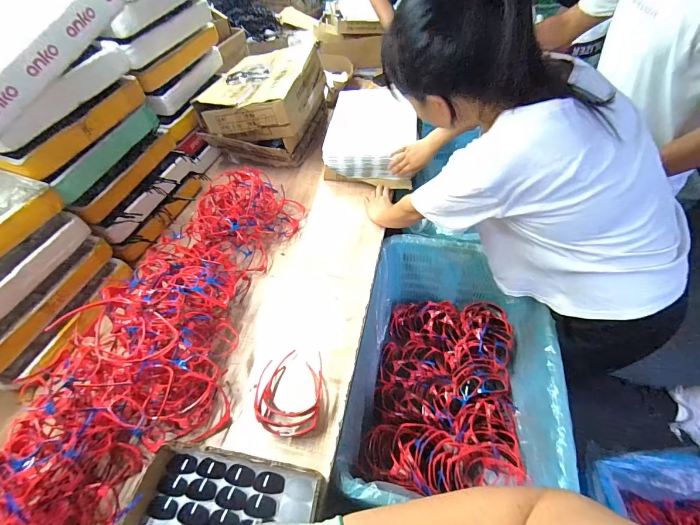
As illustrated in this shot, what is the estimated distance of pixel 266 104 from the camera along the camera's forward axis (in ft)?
3.466

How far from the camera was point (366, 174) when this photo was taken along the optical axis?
1.133 m

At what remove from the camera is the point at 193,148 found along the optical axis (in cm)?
115.9

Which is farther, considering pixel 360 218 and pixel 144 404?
pixel 360 218

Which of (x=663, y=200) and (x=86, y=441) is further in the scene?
(x=86, y=441)

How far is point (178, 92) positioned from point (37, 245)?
0.635 metres

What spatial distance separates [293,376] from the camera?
0.756 meters

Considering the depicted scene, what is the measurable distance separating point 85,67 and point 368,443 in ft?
3.637

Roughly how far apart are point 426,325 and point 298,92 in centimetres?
85.4

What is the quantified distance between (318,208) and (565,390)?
79.7 cm

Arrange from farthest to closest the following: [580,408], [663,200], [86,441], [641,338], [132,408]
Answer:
[580,408]
[641,338]
[132,408]
[86,441]
[663,200]

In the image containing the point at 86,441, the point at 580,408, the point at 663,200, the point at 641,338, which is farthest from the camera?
the point at 580,408

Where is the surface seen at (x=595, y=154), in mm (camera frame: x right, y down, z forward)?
(371, -163, 518)

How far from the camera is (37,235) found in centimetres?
72.9

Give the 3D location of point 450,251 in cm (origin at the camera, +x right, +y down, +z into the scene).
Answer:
(30.1, -3.4, 102.4)

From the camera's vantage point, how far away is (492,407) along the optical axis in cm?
89.0

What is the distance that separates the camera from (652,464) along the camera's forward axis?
0.927 m

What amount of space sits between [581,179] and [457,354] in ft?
2.078

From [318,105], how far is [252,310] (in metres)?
0.883

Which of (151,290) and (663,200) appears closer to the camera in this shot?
(663,200)

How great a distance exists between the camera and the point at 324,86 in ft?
4.530

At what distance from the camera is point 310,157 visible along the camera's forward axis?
1.270 m

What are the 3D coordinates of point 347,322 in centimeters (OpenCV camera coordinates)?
(-0.5, 14.6, 83.7)
